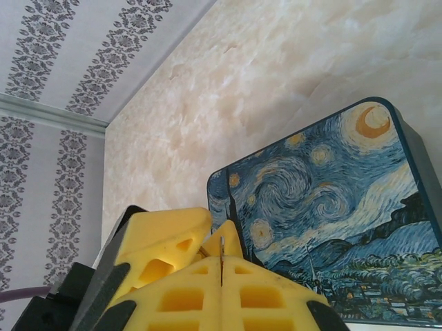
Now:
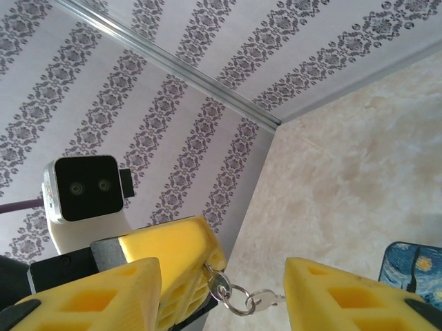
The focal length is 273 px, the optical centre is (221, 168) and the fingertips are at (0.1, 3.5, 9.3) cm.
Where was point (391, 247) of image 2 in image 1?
[209, 181]
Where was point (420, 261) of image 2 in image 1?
[231, 180]
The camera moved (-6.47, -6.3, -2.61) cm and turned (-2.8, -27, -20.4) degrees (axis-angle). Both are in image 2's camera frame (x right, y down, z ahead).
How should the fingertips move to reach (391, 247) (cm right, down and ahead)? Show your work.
Same point in image 1: (209, 181)
Lens distortion: small
Corrected for the turn = (209, 181) rotated by (2.8, 27, 20.4) degrees = (340, 187)
Disparity in y = 187 - 247 = -60 px
Pixels from centre = 187 - 168 = 19 px
Depth = (focal length * move down - pixels from centre * move ahead) / disparity = (273 * (-6.3) - 19 * (-2.61)) / (-60) = (-1719.9 - (-49.59)) / (-60) = -1670.31 / (-60) = 27.8 cm
Right of the camera ~ 17.6 cm
Down from the camera ~ 8.2 cm
Offset = (right, down, depth) - fingertips = (17.6, 8.2, 27.8) - (0.1, 3.5, 9.3) = (17.5, 4.7, 18.5) cm
Between the fingers? no
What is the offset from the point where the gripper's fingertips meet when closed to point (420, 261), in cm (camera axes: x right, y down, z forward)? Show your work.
Same point in image 1: (231, 180)
Lens distortion: small
Corrected for the turn = (231, 180) rotated by (2.8, 27, 20.4) degrees = (366, 196)
Disparity in y = 196 - 261 = -65 px
Pixels from centre = 196 - 168 = 28 px
Depth = (focal length * move down - pixels from centre * move ahead) / disparity = (273 * (-6.3) - 28 * (-2.61)) / (-65) = (-1719.9 - (-73.08)) / (-65) = -1646.82 / (-65) = 25.3 cm
Right of the camera ~ 18.7 cm
Down from the camera ~ 8.8 cm
Offset = (right, down, depth) - fingertips = (18.7, 8.8, 25.3) - (0.1, 3.5, 9.3) = (18.6, 5.3, 16.0) cm
Between the fingers? no
